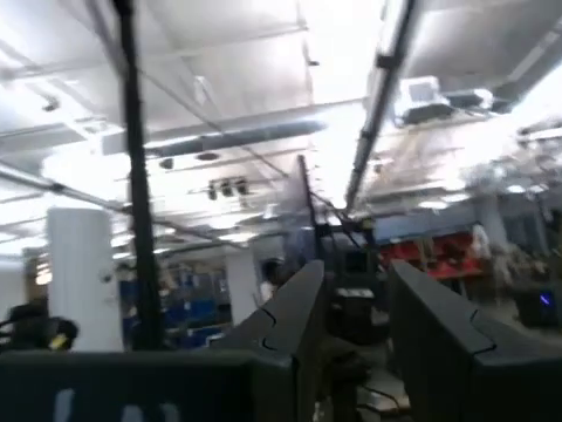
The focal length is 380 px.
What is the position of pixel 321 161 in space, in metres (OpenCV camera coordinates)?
(0.518, -0.622, 4.720)

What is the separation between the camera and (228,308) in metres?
4.97

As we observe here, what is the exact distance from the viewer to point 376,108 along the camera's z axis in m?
2.92

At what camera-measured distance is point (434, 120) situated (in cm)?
382.4

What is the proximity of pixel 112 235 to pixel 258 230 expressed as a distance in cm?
184.4

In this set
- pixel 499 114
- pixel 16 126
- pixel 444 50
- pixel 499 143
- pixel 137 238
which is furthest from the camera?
pixel 499 143

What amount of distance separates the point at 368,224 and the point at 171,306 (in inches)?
144.64

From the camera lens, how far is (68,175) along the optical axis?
422.1 centimetres

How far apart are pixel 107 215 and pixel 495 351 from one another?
4314mm

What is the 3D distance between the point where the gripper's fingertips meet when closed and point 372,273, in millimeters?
523

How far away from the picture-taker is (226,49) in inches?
119.89

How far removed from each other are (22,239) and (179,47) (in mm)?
3497

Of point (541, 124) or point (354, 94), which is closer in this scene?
point (354, 94)

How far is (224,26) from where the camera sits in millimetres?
2823

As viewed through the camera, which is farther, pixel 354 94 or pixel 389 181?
pixel 389 181

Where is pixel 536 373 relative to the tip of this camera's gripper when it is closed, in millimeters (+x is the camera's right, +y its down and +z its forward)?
(9, 0, -65)

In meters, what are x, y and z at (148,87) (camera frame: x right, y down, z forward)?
(-1.123, -1.055, 3.349)

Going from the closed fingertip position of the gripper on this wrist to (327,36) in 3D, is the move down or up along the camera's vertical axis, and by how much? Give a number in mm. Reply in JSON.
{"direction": "up", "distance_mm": 1407}

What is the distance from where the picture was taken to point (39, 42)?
2.76 m

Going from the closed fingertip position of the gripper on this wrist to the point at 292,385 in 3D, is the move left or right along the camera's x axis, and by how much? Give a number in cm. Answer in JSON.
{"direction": "left", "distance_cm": 2.0}

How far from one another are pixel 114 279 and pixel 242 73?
2320 mm

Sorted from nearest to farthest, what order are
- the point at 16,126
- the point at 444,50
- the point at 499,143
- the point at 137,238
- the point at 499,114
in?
the point at 137,238, the point at 444,50, the point at 16,126, the point at 499,114, the point at 499,143

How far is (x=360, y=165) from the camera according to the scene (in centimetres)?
425.8

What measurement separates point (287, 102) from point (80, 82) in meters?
1.76

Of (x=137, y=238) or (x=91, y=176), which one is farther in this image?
(x=91, y=176)

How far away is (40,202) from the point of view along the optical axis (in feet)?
15.35

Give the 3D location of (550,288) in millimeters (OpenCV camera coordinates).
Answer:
(3336, 964, 4327)
